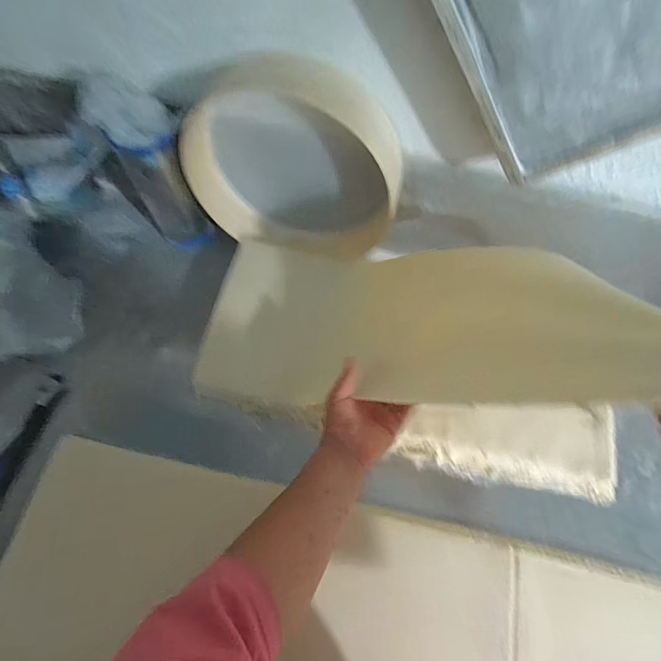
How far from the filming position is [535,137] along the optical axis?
0.398 meters

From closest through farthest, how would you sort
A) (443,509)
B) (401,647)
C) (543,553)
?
(401,647), (543,553), (443,509)

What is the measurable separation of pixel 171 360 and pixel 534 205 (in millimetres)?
570

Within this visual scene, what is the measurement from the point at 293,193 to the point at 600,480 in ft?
1.984

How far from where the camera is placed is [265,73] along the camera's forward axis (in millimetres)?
460

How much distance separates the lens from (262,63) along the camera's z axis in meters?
0.447

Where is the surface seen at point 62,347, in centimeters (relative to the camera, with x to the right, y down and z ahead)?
(-39.7, 2.5, 56.3)

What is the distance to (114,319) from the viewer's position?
595 mm

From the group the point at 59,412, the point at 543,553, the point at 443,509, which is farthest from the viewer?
the point at 443,509

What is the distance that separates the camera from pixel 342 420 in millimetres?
432

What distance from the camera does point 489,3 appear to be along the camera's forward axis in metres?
0.310

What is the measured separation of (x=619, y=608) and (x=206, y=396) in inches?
22.05

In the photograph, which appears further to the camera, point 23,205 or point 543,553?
point 23,205

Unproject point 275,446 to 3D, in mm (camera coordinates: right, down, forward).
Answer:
(-77, 164, 537)

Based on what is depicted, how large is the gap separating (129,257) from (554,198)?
666 mm

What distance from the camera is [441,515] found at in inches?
23.65

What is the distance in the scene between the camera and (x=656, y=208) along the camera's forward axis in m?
0.492

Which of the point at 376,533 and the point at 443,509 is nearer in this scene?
the point at 376,533

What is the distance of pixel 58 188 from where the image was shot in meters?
0.611

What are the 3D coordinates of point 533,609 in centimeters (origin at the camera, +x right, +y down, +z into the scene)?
(23.6, 32.4, 44.2)

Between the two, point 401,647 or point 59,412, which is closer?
point 401,647

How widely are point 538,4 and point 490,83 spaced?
64 mm

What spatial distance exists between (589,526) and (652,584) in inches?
4.31
